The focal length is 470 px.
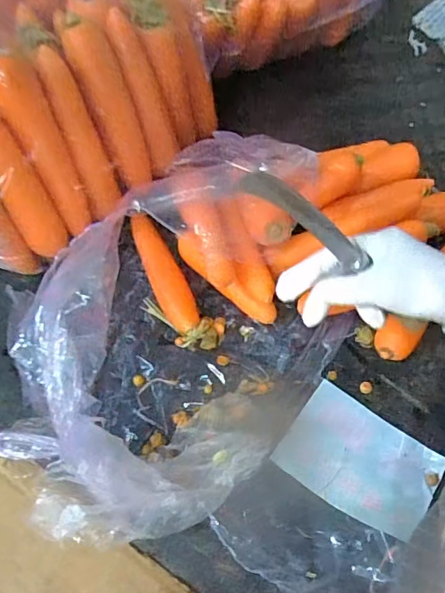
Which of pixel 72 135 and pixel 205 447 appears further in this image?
pixel 72 135

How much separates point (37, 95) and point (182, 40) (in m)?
0.164

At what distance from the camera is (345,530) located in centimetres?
37.7

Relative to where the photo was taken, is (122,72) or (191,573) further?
(122,72)

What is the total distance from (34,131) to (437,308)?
366 mm

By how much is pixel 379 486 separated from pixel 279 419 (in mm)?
112

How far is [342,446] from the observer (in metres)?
0.411

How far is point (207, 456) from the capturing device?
16.34 inches

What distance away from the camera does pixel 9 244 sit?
484mm

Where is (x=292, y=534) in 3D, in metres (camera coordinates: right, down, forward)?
(0.061, 0.210, 0.382)

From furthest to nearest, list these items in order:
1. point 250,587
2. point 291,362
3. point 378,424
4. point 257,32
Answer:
point 257,32 → point 291,362 → point 378,424 → point 250,587

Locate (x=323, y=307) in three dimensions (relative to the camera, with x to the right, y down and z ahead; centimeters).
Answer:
(8.5, 1.1, 38.5)

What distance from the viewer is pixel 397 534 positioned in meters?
0.353

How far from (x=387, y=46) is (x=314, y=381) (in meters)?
0.475

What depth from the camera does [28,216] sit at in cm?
48.2

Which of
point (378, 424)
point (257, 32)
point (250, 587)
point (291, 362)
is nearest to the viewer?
point (250, 587)

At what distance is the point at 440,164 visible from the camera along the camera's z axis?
22.47 inches

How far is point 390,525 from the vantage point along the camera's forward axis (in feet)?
1.182

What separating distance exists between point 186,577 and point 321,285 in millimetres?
276

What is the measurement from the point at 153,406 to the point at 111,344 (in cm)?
8.6

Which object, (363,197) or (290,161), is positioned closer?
(290,161)

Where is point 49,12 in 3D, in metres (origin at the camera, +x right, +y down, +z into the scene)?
(-0.143, -0.236, 0.477)

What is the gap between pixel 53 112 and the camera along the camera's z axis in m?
0.459
